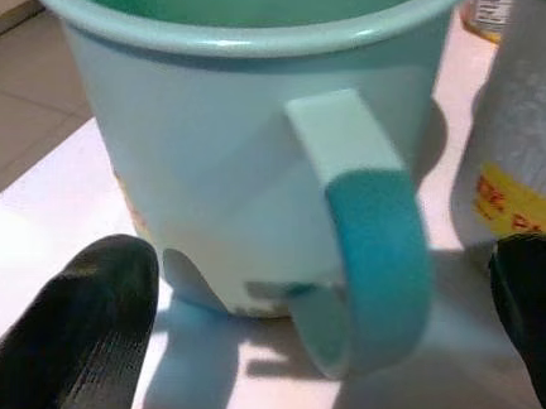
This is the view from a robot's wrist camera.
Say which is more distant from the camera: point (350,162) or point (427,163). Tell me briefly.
Point (427,163), by depth.
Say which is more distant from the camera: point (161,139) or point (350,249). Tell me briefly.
Point (161,139), by depth.
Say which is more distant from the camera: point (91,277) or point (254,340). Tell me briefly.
Point (254,340), by depth.
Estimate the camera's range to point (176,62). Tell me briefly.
The camera is 7.6 cm from point (176,62).
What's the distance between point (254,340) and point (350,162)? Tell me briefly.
That's roughly 6.8 cm.
